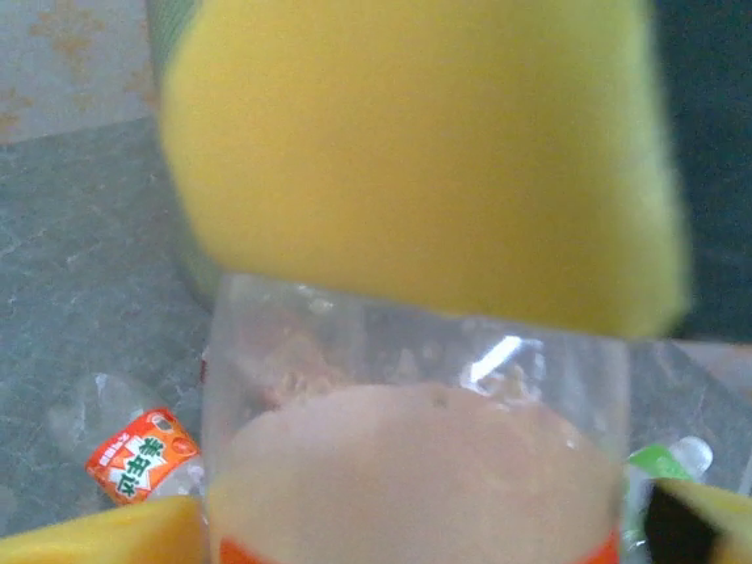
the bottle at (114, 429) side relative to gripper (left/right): Left
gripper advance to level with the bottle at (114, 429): 0.167 m
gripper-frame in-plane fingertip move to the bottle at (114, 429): 0.178 m to the left, 0.117 m down
